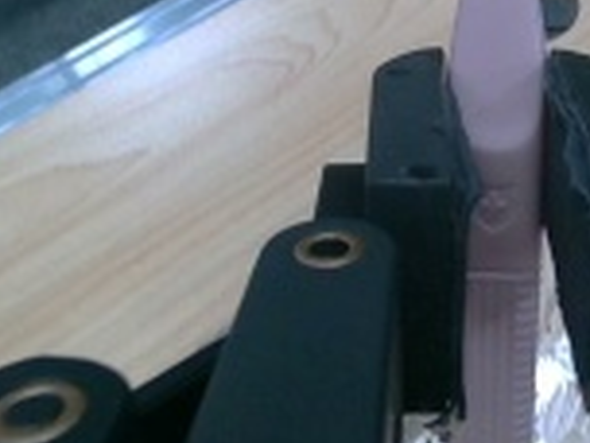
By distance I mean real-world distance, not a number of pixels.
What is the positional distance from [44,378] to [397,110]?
0.144ft

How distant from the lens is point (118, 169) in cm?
35.6

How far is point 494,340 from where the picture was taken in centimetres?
10.0

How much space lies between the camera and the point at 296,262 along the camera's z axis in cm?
7.6

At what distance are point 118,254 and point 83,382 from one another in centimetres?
27.2

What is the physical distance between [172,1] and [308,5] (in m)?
0.901

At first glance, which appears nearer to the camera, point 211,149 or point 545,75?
point 545,75

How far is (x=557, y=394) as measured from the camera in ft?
0.909

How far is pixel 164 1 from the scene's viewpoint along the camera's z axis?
123.9 centimetres

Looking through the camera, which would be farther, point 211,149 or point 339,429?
point 211,149

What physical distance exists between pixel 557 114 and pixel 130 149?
0.936 feet

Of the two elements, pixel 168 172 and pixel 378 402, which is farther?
pixel 168 172

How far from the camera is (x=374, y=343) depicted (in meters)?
0.066

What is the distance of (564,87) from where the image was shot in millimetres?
91

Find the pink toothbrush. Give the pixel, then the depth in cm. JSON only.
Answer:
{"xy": [502, 40], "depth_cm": 9.0}

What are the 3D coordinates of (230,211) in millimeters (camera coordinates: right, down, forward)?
(-23, -4, 336)

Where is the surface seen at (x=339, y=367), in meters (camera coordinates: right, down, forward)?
(0.004, 0.011, 0.064)

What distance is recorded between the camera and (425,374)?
0.277 ft
